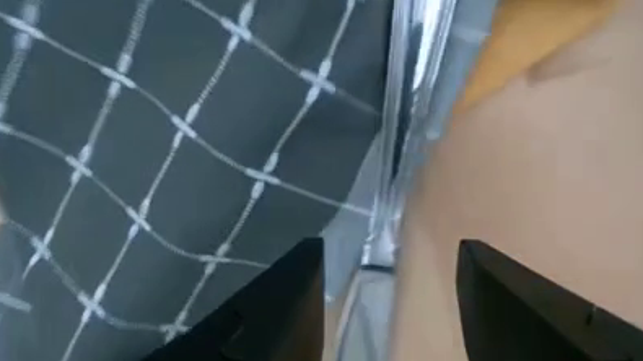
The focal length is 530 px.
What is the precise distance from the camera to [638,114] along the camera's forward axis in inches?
6.87

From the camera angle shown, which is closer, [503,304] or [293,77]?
[503,304]

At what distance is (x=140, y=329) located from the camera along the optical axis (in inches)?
7.37

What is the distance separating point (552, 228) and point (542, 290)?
119mm

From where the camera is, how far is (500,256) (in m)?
0.091

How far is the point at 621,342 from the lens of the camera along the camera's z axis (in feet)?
0.203

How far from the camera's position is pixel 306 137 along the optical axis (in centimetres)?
16.8

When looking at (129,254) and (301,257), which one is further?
(129,254)

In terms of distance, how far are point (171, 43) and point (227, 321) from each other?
122 millimetres

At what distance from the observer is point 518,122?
180 mm

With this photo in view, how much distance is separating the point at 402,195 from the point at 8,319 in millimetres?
160

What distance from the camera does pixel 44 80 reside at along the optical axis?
0.179m

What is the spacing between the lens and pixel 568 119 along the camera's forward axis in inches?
6.99

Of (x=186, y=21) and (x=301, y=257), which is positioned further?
(x=186, y=21)

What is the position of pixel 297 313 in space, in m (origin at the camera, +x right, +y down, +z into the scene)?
(-0.003, 0.017, 0.070)

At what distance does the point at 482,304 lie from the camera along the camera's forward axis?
0.090m

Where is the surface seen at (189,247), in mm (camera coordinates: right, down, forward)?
(-43, 22, 177)

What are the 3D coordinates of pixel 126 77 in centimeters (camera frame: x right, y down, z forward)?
(-6.4, -3.4, 17.5)

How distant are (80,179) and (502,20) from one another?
152 mm

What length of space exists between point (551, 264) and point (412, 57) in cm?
9.0

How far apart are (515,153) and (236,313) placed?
0.139 meters
